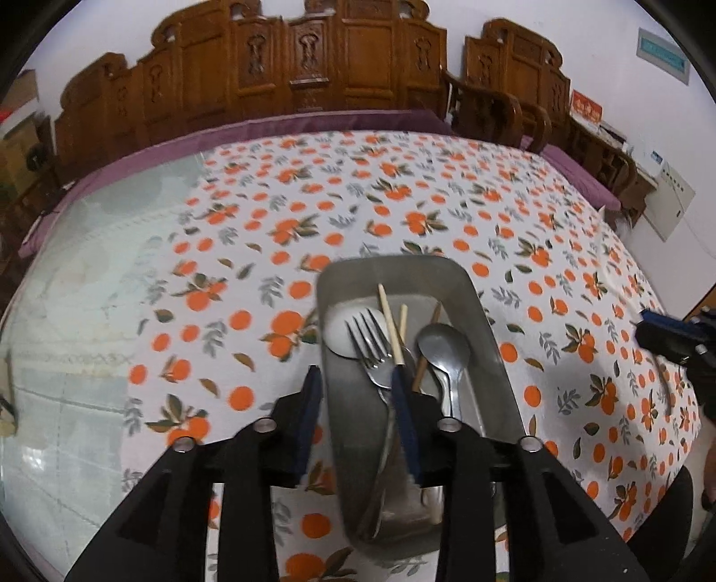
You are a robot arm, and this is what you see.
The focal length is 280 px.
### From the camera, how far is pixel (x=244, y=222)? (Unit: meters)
~0.317 meters

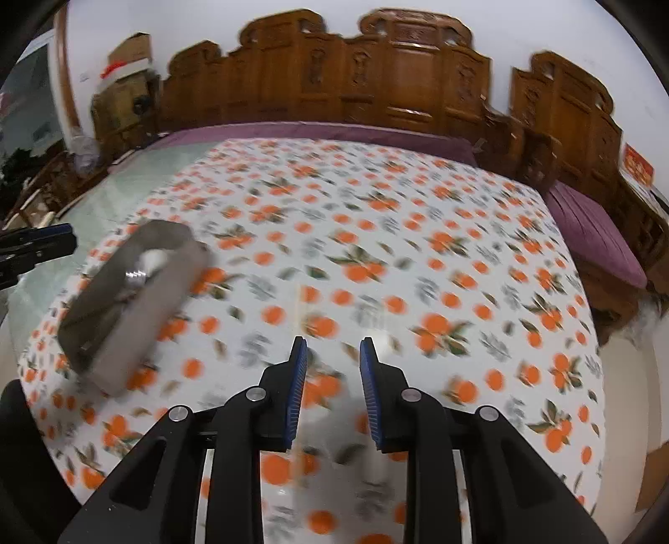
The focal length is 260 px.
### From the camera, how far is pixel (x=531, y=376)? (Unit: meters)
~0.186 meters

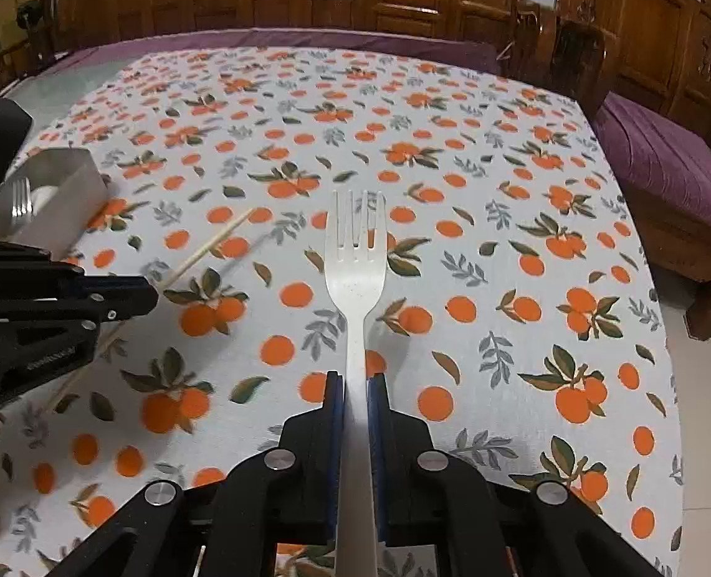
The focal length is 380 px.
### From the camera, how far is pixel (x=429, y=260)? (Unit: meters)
~0.275 meters

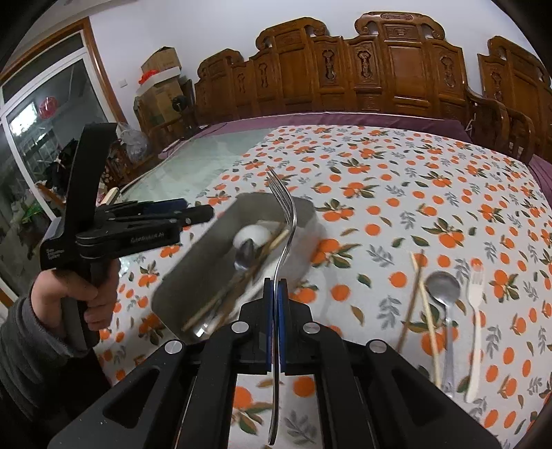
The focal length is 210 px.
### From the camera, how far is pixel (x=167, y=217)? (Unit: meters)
~0.161 meters

